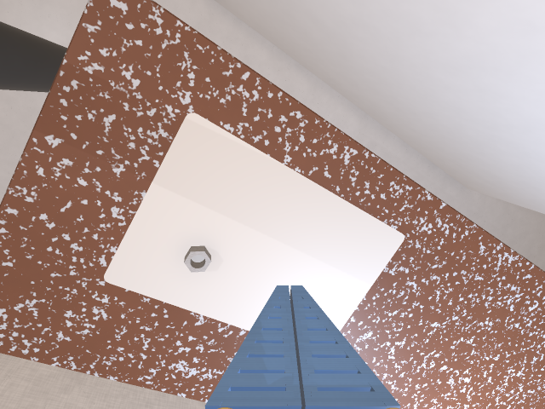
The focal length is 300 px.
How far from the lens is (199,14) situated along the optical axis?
1.065m

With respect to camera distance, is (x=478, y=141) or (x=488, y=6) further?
(x=478, y=141)

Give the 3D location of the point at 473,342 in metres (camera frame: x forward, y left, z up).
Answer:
(0.631, -0.418, -0.288)

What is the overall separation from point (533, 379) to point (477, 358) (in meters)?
0.213

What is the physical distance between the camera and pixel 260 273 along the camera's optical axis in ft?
1.539

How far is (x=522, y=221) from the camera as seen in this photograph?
170.2 cm

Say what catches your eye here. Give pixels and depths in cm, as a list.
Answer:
- nut [194,265]: 43.0 cm

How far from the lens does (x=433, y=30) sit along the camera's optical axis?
54.4cm

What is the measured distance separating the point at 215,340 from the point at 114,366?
6.14 inches

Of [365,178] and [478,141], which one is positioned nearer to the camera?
[365,178]

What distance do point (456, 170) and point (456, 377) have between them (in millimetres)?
960

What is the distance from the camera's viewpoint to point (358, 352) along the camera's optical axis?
22.38 inches

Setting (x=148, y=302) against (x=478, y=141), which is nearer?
(x=148, y=302)

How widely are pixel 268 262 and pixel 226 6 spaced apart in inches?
38.50

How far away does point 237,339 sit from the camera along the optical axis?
49.9 cm

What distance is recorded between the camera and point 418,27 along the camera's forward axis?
22.06 inches

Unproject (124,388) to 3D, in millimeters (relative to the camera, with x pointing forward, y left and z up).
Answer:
(757, 368, -458)

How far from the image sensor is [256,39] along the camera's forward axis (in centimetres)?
112.9
